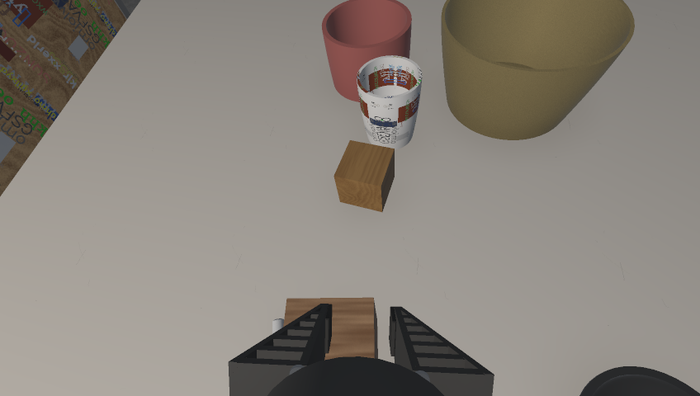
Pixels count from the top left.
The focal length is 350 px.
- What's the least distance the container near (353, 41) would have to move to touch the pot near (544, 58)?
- 4 cm
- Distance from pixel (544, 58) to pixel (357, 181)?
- 28 cm
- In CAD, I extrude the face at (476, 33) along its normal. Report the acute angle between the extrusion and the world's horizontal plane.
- 11 deg
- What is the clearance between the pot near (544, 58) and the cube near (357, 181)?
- 9 cm
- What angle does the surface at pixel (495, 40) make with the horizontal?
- 79 deg
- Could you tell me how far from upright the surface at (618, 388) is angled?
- 50 deg
